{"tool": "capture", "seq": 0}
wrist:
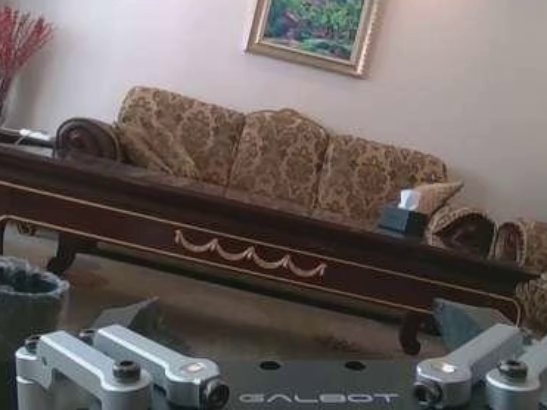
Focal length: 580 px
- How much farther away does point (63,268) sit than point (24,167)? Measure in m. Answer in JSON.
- {"result_m": 0.73}
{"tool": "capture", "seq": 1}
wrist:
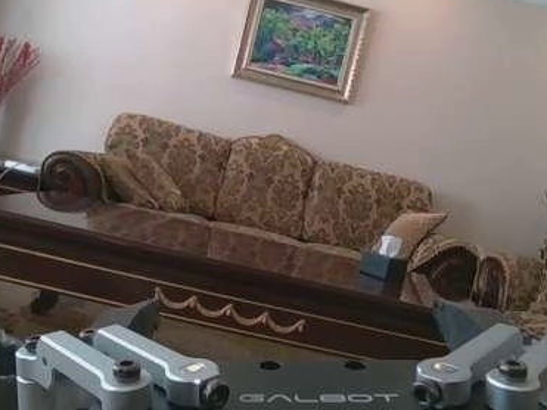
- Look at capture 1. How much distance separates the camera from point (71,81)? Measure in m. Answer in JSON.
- {"result_m": 3.79}
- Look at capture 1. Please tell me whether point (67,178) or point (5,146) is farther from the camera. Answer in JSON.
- {"result": "point (5,146)"}
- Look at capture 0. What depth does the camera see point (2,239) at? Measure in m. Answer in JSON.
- {"result_m": 1.73}
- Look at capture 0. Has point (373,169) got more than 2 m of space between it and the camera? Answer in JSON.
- {"result": true}
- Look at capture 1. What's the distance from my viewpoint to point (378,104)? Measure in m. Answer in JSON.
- {"result_m": 3.85}
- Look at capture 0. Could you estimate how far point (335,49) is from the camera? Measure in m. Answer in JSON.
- {"result_m": 3.81}
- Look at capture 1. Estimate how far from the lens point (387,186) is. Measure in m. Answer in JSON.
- {"result_m": 3.58}
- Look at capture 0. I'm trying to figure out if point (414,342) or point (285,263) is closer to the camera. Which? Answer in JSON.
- {"result": "point (285,263)"}
